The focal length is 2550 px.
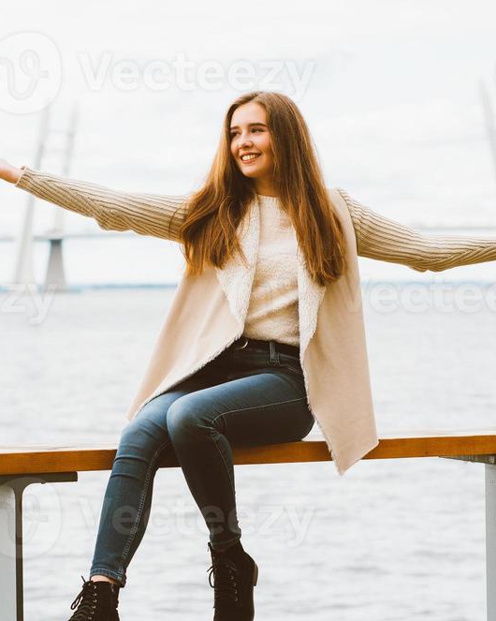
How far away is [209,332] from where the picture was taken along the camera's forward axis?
15.3ft

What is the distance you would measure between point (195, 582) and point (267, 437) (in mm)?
12421

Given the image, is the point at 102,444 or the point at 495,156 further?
the point at 495,156

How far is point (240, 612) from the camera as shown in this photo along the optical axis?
14.0ft

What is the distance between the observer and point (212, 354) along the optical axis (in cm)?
458

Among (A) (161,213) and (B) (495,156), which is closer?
(A) (161,213)

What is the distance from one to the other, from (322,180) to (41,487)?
64.7ft

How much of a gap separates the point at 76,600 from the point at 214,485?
0.32 meters

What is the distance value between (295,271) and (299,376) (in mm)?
214

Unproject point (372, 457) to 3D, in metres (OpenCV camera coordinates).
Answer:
(0.22, 0.26, 4.51)

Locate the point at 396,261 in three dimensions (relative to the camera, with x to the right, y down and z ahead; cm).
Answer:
(29, -9, 497)

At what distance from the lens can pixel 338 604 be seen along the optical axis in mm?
15386

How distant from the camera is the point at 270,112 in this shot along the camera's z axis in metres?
4.90

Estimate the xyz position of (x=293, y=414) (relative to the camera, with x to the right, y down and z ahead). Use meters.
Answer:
(0.08, 0.18, 4.49)

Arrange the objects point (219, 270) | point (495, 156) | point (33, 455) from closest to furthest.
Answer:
1. point (33, 455)
2. point (219, 270)
3. point (495, 156)

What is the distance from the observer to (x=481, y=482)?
26552 mm

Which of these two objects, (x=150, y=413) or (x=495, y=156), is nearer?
(x=150, y=413)

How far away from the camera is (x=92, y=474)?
27.8 metres

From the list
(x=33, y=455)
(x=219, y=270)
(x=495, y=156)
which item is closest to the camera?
(x=33, y=455)

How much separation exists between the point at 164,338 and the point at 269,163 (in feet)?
1.38

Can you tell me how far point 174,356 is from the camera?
4.74m

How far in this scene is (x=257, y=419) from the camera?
437 cm

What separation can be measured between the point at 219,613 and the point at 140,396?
541mm
